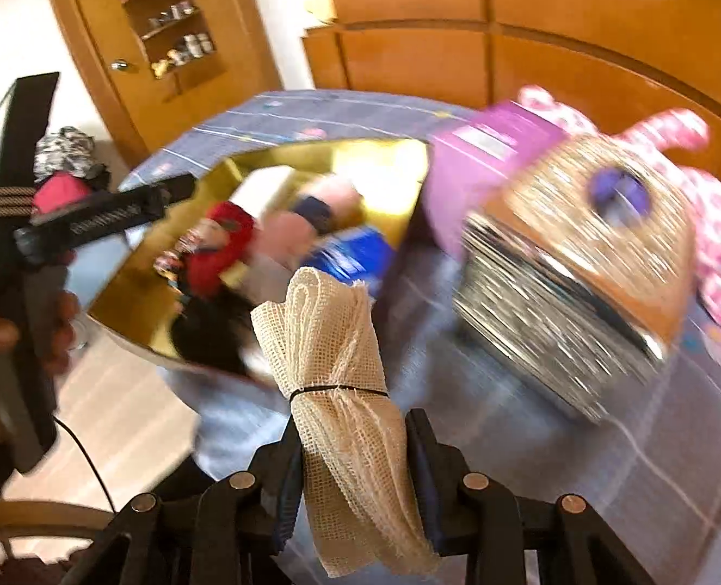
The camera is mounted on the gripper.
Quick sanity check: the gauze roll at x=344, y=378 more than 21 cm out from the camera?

no

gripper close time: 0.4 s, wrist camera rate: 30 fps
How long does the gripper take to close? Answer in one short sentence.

The gripper takes 0.4 s to close.

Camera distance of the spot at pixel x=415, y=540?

7.0 cm

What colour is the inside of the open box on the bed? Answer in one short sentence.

The inside of the open box is gold.

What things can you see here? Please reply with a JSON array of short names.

["bundle of woven cloth", "black gripper", "open box with assorted items", "doll", "glittery tissue box", "purple box", "pink plush item", "bed", "wooden headboard", "door", "small shelves"]

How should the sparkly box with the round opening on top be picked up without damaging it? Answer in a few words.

Grip its sides gently, without squeezing hard.

